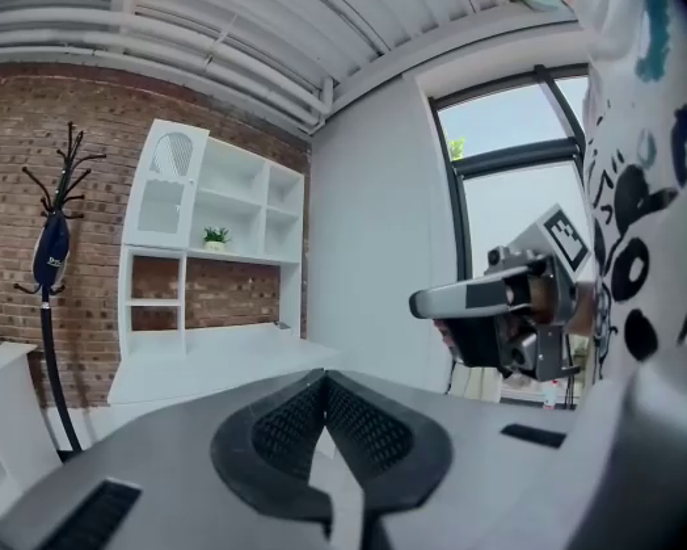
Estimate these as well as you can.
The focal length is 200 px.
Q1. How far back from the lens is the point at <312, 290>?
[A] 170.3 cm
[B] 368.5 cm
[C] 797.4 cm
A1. A

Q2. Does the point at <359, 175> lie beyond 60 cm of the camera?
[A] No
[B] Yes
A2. B

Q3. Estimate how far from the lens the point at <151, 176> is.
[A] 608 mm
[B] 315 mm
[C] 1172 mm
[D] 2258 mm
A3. A

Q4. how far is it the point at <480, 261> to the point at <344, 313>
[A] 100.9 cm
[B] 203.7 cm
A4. A

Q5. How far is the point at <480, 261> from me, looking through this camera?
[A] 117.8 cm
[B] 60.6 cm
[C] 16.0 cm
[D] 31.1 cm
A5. A

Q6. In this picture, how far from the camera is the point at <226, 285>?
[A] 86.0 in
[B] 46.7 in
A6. B

